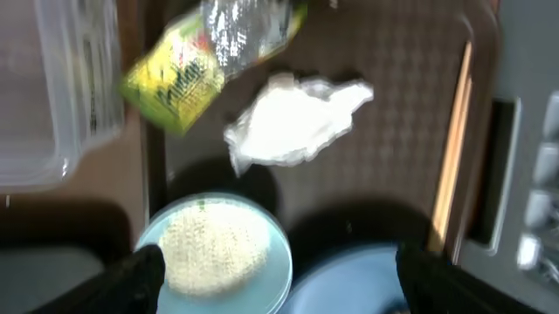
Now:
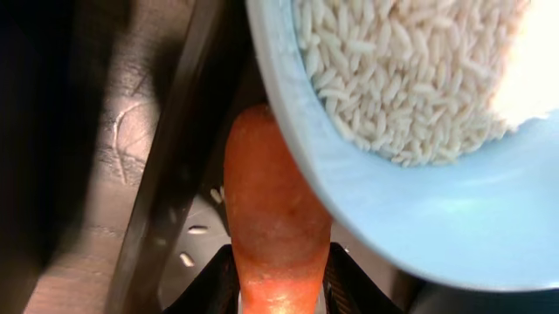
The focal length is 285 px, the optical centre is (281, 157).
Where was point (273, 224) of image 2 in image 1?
out of view
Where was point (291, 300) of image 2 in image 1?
out of view
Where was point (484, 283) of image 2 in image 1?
out of view
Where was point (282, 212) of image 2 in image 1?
out of view
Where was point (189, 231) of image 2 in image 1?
out of view
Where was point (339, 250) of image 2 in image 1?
on the gripper
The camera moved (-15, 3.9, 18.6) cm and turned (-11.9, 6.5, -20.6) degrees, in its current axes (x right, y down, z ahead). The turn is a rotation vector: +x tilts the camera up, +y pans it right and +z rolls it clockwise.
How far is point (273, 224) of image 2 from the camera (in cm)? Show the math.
In image 1: out of view, so can't triangulate
Depth ≈ 7.3 cm
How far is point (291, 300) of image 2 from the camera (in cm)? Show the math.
In image 1: out of view, so can't triangulate
Depth ≈ 8.3 cm
